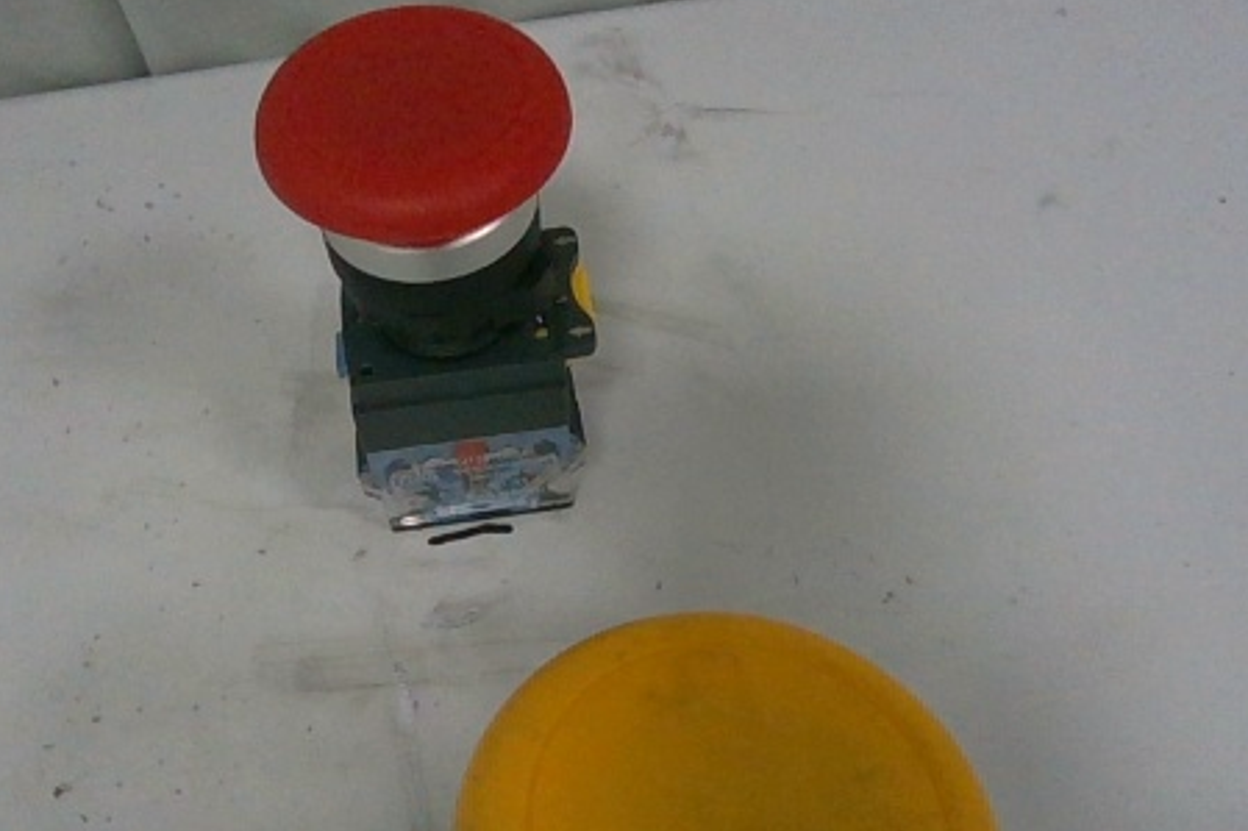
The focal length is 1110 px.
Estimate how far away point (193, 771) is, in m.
0.172
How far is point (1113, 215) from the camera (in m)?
0.217
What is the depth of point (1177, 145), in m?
0.225
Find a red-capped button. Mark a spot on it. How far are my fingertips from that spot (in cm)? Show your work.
Where the fingertips would meet: pixel (633, 828), depth ≈ 10.0 cm
Red-capped button: pixel (412, 123), depth ≈ 13.1 cm
Ahead = object depth − fingertip depth = 13.1 − 10.0 = 3.1 cm
Right of the fingertips ≈ -2.4 cm
Down from the fingertips ≈ -7.7 cm
Distance = √(ahead² + right² + down²) = √(3.1² + (-2.4)² + (-7.7)²) = 8.6 cm
